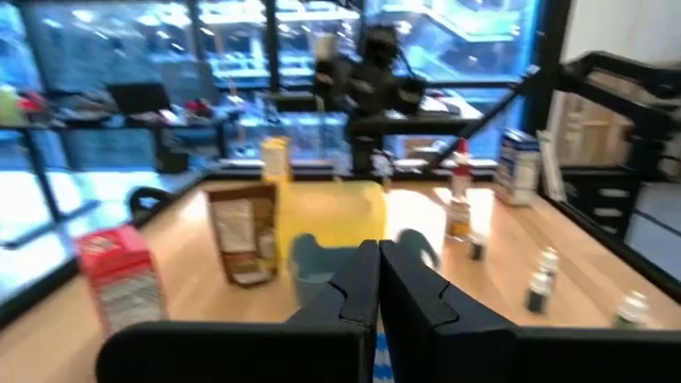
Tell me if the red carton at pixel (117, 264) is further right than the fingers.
No.
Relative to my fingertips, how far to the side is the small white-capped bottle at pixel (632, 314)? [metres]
0.255m to the right, approximately.
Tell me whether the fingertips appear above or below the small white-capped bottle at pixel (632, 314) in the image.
The fingertips appear above the small white-capped bottle at pixel (632, 314) in the image.
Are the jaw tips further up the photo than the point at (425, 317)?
Yes.
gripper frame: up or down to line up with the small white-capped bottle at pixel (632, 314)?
It's down.
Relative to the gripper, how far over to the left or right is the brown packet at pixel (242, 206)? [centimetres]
It comes to 12.5cm to the left.
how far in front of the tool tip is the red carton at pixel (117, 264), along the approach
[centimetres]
The red carton at pixel (117, 264) is 11.3cm ahead.
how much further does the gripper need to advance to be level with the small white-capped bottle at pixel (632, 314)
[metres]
Estimated 0.162m.
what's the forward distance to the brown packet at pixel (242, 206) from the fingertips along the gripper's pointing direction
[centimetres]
Close to 26.2cm.
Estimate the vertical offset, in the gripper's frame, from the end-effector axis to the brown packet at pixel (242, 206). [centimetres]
Move 8.9cm down.
